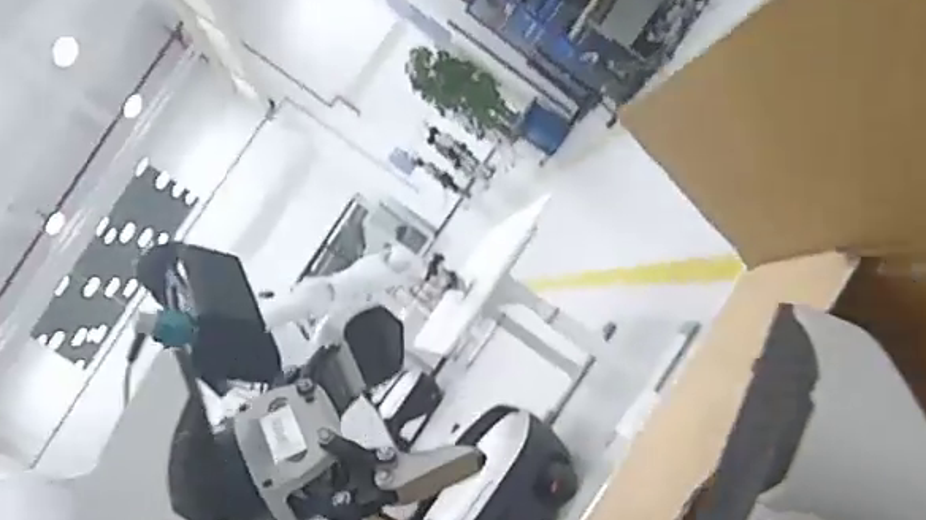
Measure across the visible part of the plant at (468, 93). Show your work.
Actual size ≈ 114.8 cm
Opposite edges: (407, 56), (515, 122)
Apparent size = √((515 - 407)² + (122 - 56)²) = 127 px
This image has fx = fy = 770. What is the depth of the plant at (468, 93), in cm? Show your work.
Distance = focal length × actual size / apparent size = 770 × 114.8 / 127 = 696.0 cm
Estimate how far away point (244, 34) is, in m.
7.751
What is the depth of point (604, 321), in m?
3.255
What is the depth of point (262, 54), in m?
7.755
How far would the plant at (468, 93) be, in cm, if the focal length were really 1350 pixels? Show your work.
Distance = focal length × actual size / apparent size = 1350 × 114.8 / 127 = 1220.3 cm
